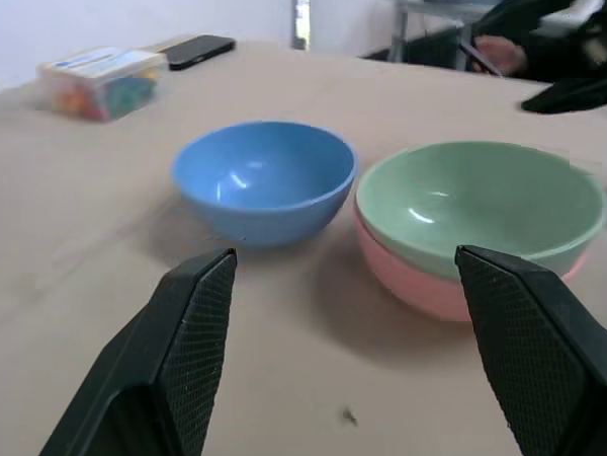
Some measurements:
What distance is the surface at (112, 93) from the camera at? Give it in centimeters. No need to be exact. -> 52 cm.
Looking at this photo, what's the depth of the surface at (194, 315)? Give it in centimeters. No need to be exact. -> 7 cm.
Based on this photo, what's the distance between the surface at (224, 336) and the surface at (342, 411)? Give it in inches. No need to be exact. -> 6 in.
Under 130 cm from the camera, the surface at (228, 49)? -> Yes.
